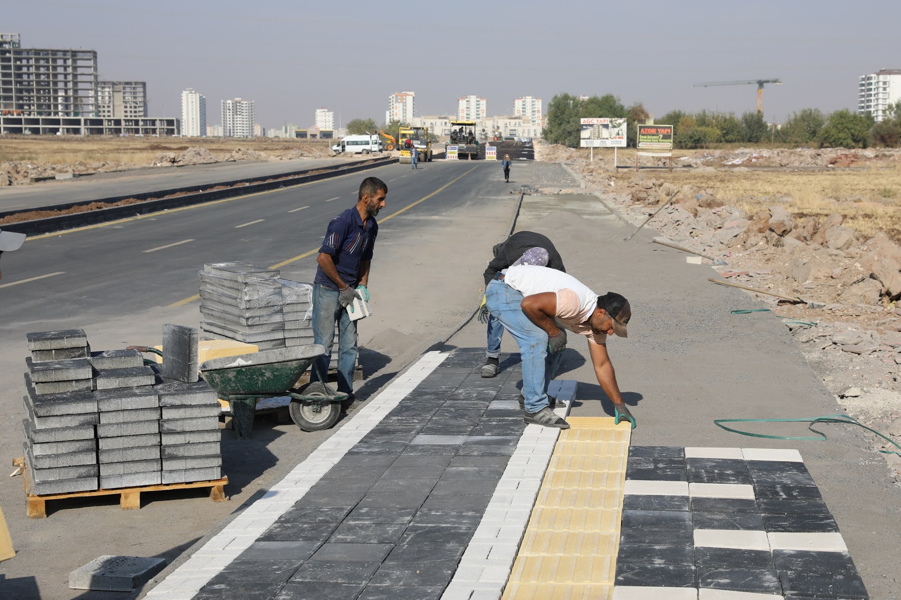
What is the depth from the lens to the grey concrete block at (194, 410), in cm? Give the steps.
Edge pixels: (161, 413), (221, 408)
True size across the line of sight ≈ 40.1 cm
Size in the image = √((221 - 161)² + (413 - 408)²) = 60 px
Focal length ≈ 910 px
Depth = focal length × true size / size in the image = 910 × 40.1 / 60 = 608.2 cm
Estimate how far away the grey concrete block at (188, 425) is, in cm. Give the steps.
Edge pixels: (159, 426), (218, 422)
True size across the line of sight ≈ 39.5 cm
Size in the image = √((218 - 159)² + (426 - 422)²) = 59 px
Depth = focal length × true size / size in the image = 910 × 39.5 / 59 = 609.2 cm
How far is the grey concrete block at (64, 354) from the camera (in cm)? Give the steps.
Edge pixels: (31, 356), (89, 351)
True size across the line of sight ≈ 40.6 cm
Size in the image = √((89 - 31)² + (356 - 351)²) = 58 px
Depth = focal length × true size / size in the image = 910 × 40.6 / 58 = 637.0 cm
